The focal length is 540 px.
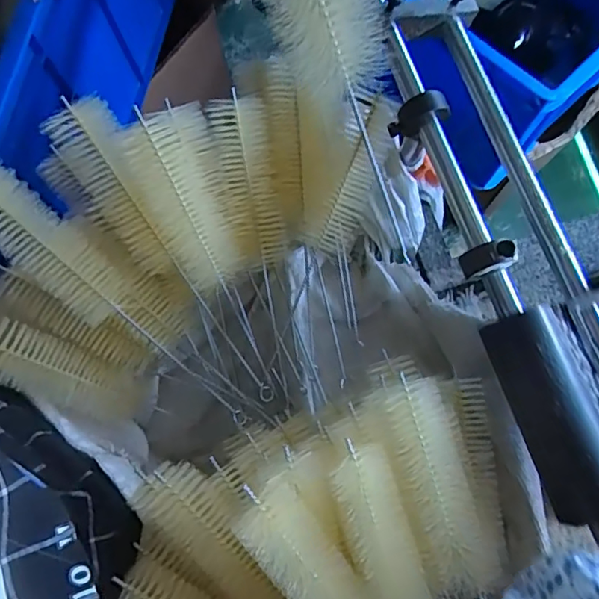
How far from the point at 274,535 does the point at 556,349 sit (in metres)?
0.18

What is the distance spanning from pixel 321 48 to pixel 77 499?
0.33m

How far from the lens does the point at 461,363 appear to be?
0.40 metres

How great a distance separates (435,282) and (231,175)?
0.18 m

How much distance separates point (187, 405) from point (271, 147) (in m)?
0.23

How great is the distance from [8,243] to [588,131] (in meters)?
1.24

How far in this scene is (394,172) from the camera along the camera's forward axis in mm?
417

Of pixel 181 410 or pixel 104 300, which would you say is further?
pixel 181 410

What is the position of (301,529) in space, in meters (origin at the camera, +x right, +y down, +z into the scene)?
(0.001, 0.115, 0.267)

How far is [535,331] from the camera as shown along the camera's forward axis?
30.6 centimetres

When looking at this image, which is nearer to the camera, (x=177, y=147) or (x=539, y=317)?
(x=539, y=317)

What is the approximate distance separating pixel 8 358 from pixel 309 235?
0.740 ft

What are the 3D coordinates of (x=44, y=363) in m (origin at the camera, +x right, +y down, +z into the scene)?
(-0.178, 0.045, 0.374)

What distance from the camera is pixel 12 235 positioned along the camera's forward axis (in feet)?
1.13

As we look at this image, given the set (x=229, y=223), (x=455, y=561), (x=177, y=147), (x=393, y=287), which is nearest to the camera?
(x=455, y=561)

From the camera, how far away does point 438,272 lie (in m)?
0.44

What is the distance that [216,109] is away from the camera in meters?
0.37

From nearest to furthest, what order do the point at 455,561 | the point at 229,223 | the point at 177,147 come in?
the point at 455,561
the point at 177,147
the point at 229,223

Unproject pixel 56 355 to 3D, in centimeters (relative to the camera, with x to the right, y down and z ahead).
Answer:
(-17.2, 3.9, 37.9)

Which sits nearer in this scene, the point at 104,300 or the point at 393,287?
the point at 104,300

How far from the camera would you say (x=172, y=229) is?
34.8cm

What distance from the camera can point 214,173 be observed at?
1.227ft

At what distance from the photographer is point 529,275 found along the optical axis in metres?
0.45
